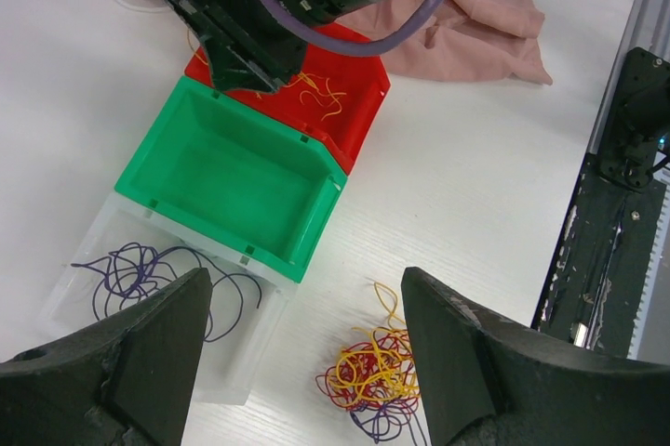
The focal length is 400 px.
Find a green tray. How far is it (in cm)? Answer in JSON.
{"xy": [226, 171], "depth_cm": 42.5}
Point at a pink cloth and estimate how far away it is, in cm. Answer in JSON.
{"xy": [475, 45], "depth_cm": 46.5}
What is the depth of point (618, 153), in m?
0.500
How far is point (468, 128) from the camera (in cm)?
48.3
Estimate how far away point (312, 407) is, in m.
0.400
